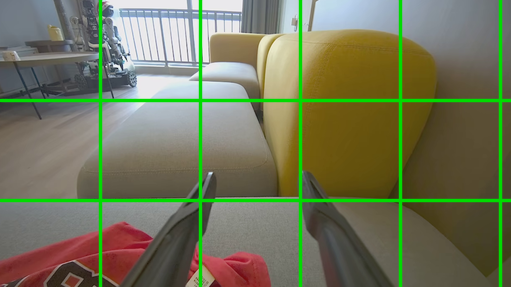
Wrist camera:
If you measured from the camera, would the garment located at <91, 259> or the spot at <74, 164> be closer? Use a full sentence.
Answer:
Between the garment located at <91, 259> and the spot at <74, 164>, the lens is nearest to the garment located at <91, 259>.
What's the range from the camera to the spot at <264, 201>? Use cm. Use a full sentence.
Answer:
Seen from the camera, the spot at <264, 201> lies at a depth of 40.4 cm.
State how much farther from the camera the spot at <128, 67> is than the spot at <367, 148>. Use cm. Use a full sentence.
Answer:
Measured from the camera, the spot at <128, 67> sits behind the spot at <367, 148> by 195.9 cm.
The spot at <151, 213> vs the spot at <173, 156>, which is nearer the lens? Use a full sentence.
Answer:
The spot at <151, 213> and the spot at <173, 156> differ in depth, and the closer of them is the spot at <151, 213>.
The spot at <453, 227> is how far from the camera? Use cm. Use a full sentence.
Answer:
The distance between the lens and the spot at <453, 227> is 38.1 cm.
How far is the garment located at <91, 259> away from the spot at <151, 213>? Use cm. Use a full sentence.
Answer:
The straight-line distance between the garment located at <91, 259> and the spot at <151, 213> is 13.3 cm.
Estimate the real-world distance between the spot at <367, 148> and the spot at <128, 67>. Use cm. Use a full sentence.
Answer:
The segment joining the spot at <367, 148> and the spot at <128, 67> has a length of 279.6 cm.
